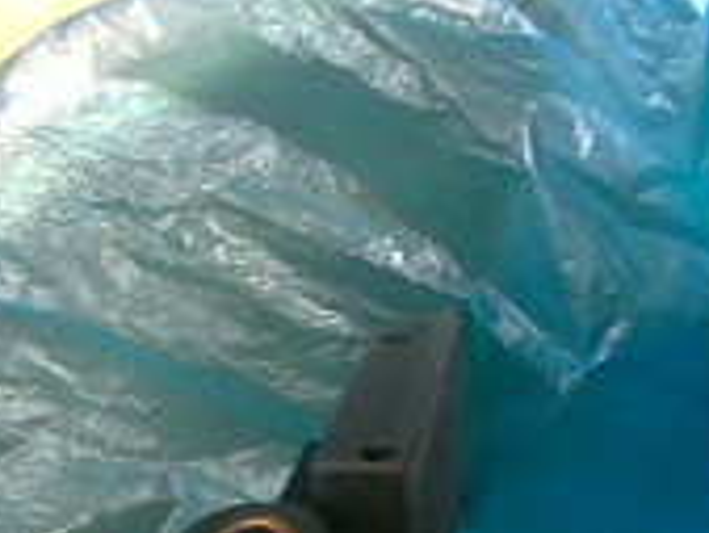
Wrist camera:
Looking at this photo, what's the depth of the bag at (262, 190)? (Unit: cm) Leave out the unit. 13
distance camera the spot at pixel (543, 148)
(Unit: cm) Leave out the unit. 12
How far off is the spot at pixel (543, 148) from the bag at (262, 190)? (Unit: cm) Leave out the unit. 4
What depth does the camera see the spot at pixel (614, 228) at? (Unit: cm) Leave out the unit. 12
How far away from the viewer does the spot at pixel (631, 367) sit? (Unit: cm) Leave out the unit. 11
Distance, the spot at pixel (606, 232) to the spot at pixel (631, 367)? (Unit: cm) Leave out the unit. 2
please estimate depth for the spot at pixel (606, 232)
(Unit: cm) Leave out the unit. 12
